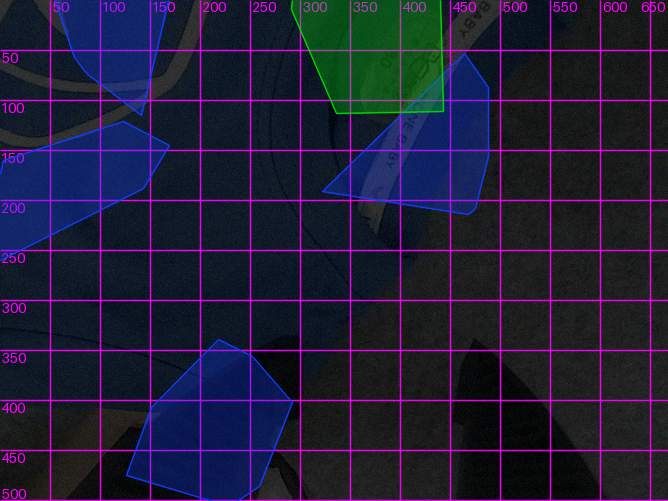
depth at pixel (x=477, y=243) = 20.6 cm.
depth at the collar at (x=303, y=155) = 19.1 cm.
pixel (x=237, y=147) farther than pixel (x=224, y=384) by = 7.9 cm.
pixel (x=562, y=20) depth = 17.6 cm.
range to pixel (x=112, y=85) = 18.2 cm.
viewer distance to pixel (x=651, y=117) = 19.1 cm.
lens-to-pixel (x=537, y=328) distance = 21.6 cm.
